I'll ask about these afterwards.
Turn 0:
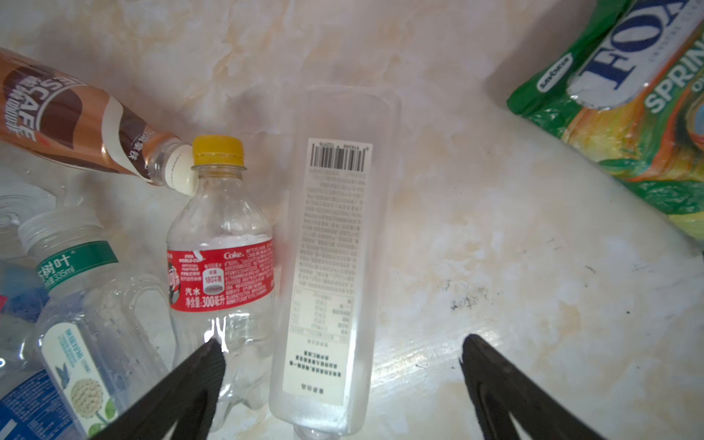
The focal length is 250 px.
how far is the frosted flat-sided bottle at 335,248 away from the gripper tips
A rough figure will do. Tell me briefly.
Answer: The fingertips are 5cm from the frosted flat-sided bottle at 335,248.
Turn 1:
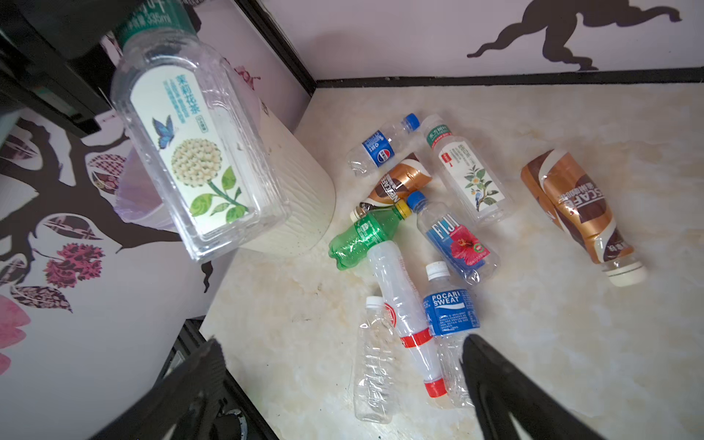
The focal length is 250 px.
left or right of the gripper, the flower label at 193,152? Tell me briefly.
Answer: Left, no doubt.
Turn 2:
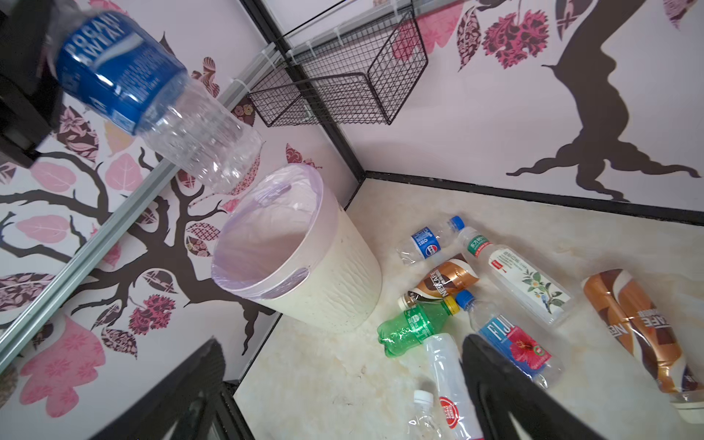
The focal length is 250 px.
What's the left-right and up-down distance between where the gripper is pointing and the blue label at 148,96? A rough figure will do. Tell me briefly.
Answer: Translate 13cm left and 8cm up.
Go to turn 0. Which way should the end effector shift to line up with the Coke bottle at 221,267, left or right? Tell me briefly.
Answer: For the Coke bottle at 221,267, it's left.
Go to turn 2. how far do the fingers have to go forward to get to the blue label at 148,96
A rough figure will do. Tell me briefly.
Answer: 12cm.
